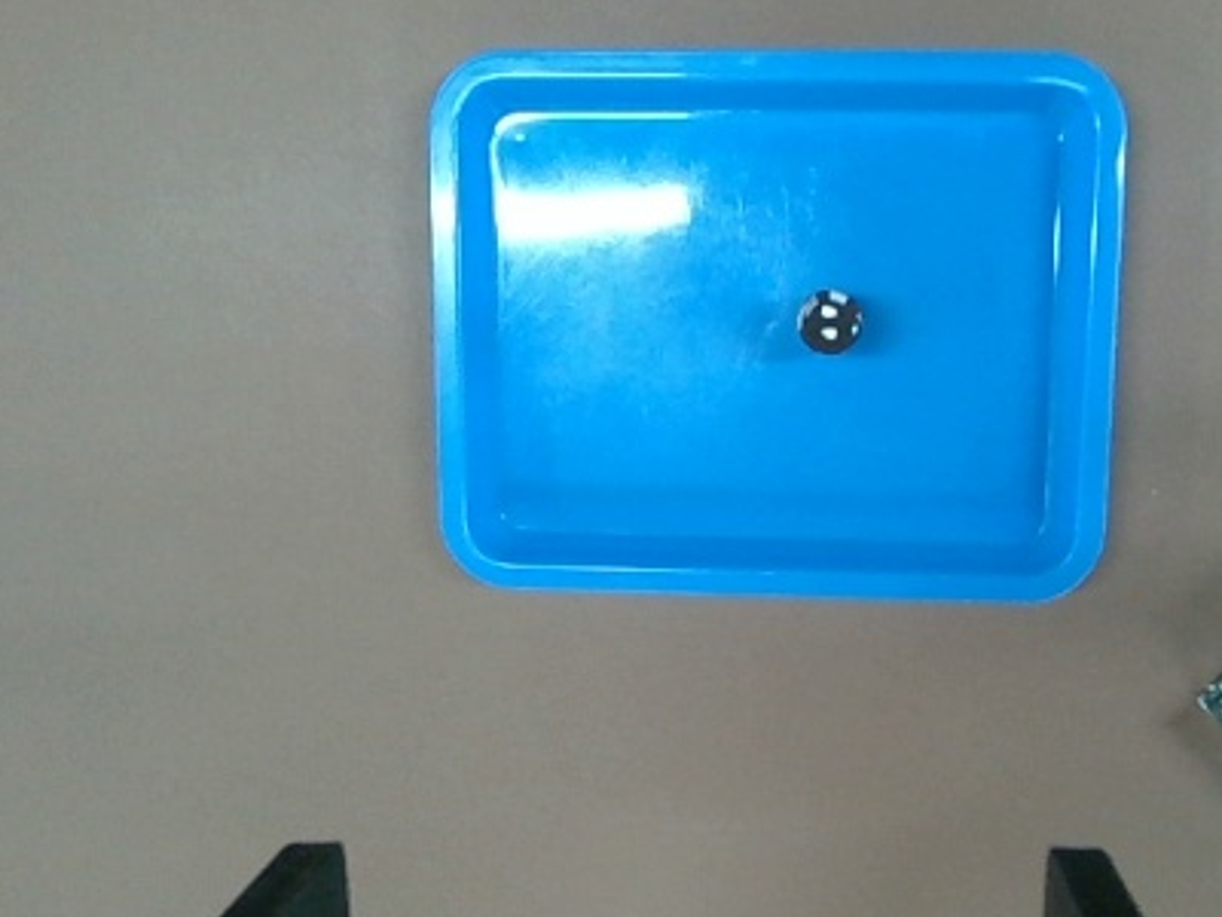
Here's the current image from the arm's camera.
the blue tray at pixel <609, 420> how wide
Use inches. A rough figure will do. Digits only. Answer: 13
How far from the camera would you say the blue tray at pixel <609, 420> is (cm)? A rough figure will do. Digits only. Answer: 62
